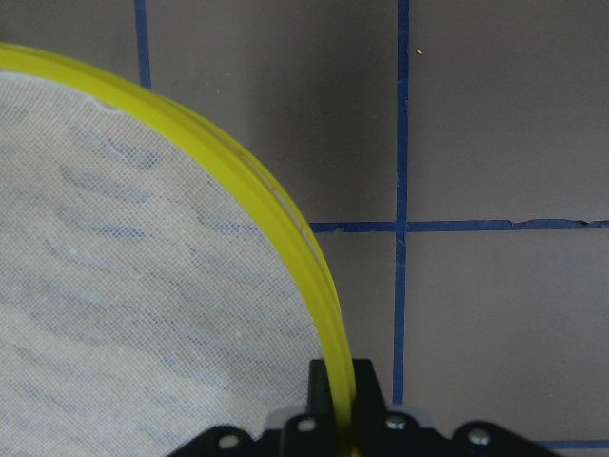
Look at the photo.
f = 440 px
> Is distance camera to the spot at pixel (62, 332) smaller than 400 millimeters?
Yes.
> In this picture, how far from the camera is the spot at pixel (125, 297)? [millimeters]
About 159 millimeters.
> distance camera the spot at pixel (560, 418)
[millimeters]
About 448 millimeters.
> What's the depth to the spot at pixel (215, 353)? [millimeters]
About 159 millimeters.
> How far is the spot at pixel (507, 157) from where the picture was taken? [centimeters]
About 40.3 centimeters.
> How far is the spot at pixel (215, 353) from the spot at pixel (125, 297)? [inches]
About 1.5 inches.
